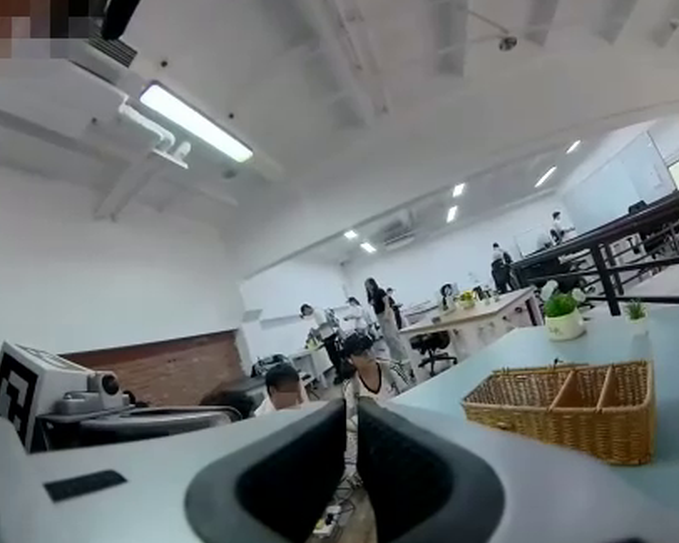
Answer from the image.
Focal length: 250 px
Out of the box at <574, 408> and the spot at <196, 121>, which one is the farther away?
the spot at <196, 121>
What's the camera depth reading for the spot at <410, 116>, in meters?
about 2.88 m
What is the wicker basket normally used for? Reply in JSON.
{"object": "wicker basket", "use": "holding and organizing small items"}
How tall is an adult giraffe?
An adult giraffe is usually about 4.3 to 5.5 metres tall.
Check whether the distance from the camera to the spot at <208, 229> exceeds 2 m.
yep
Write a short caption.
A gripper's view of a busy, white-walled workspace with people, desks and a wicker basket.
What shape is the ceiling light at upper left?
It is a long, narrow rectangle.
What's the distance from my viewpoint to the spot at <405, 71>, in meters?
about 2.50 m
